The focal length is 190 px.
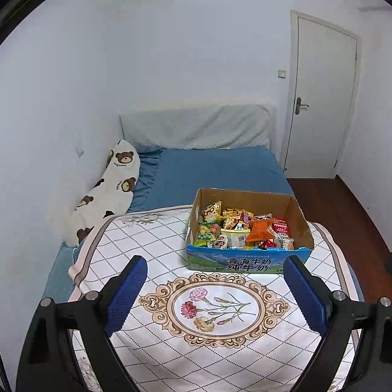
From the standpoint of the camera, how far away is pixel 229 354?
1.065 ft

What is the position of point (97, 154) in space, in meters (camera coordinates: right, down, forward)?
(-0.847, -0.357, 1.408)

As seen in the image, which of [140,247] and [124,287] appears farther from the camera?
[140,247]

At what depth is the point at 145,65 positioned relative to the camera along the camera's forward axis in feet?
4.648

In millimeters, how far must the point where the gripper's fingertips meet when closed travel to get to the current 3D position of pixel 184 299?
389

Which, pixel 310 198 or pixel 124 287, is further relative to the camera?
pixel 310 198

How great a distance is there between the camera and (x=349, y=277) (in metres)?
0.394

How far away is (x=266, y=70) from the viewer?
4.555ft

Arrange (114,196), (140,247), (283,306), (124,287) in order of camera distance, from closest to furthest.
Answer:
1. (124,287)
2. (283,306)
3. (140,247)
4. (114,196)

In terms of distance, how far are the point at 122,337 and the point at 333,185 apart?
104.44 inches

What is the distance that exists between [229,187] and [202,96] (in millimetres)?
975

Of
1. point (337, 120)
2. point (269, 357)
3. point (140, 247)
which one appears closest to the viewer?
point (269, 357)

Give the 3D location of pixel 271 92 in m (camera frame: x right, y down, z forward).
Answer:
(0.723, -1.044, 1.531)

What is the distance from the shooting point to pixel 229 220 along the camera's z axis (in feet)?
1.951

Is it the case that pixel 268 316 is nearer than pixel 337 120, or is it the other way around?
pixel 268 316

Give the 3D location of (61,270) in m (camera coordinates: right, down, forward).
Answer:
(-0.782, 0.407, 0.788)

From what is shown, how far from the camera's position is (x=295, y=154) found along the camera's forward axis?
1.944 meters

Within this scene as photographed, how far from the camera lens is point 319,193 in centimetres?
186.9

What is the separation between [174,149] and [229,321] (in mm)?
1689

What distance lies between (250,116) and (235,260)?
159.8 centimetres

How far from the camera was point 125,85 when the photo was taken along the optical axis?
1.529 meters

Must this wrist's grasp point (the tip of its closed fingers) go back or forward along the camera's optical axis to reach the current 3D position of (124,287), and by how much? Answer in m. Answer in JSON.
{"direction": "back", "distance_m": 0.046}

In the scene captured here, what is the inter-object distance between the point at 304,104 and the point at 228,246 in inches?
73.22

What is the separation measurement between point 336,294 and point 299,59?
206.0cm

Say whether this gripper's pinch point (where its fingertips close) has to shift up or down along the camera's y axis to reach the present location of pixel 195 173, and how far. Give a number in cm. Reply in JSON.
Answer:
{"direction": "up", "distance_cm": 22.7}

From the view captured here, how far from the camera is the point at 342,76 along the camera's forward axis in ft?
4.015

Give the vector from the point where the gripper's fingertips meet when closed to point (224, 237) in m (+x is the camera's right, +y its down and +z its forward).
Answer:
(0.070, 0.079, 0.400)
